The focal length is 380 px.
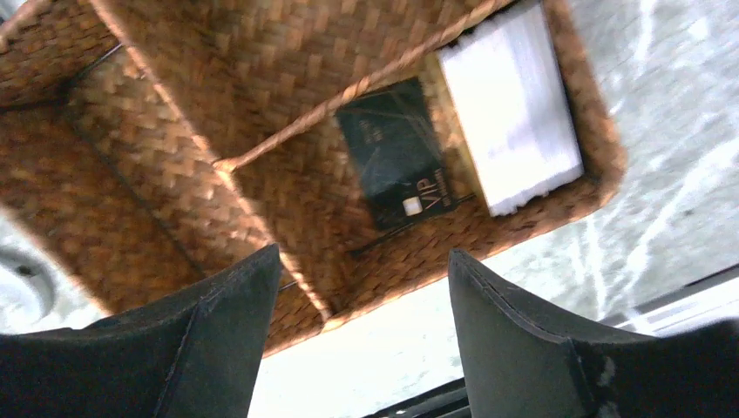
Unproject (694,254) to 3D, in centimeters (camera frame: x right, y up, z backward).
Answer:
(21.4, -3.2, -25.2)

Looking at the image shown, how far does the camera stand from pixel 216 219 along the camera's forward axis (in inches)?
10.44

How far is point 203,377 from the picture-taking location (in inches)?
3.34

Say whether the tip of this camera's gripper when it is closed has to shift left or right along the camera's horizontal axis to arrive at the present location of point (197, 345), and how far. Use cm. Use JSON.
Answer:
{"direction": "left", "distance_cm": 3.3}

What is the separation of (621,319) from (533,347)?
0.869ft

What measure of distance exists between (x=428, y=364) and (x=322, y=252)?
0.496ft

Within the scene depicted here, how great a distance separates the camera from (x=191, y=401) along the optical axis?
0.261 feet

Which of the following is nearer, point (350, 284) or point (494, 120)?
point (494, 120)

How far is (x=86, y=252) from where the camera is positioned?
0.687ft

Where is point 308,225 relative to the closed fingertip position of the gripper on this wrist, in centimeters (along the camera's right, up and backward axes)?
(-3.3, 0.8, -7.0)

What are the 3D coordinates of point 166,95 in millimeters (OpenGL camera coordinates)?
(-87, 46, -155)

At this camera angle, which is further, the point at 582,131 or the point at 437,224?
the point at 437,224

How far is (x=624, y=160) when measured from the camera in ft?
0.507

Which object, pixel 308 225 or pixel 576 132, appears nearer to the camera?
pixel 576 132

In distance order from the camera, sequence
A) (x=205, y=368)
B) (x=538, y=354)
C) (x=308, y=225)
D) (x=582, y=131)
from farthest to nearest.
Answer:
(x=308, y=225)
(x=582, y=131)
(x=205, y=368)
(x=538, y=354)

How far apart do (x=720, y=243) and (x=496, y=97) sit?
0.668 feet

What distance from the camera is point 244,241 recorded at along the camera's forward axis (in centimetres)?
27.1

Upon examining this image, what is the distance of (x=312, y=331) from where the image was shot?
205 mm

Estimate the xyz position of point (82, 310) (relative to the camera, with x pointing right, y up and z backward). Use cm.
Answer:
(-24.1, -8.5, -30.7)

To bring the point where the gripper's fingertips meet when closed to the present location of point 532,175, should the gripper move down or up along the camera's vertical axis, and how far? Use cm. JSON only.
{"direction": "up", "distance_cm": 3.4}

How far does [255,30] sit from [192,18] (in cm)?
3.4

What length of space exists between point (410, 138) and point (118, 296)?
7.66 inches

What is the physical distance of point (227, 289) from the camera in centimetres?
9.9

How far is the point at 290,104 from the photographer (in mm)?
233

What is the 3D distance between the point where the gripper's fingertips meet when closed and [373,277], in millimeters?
70

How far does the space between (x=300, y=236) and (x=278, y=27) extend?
0.122 metres

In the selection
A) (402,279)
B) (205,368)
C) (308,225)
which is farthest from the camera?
(308,225)
